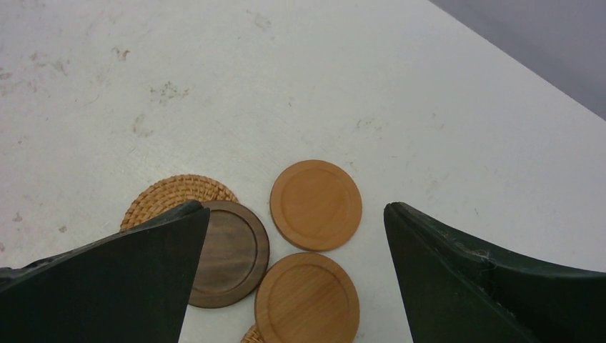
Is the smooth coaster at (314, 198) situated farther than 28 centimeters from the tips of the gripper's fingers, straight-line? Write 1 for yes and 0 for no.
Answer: 0
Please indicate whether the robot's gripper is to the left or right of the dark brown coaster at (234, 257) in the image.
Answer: Right.
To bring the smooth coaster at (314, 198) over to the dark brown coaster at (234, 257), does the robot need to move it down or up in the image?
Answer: Down.
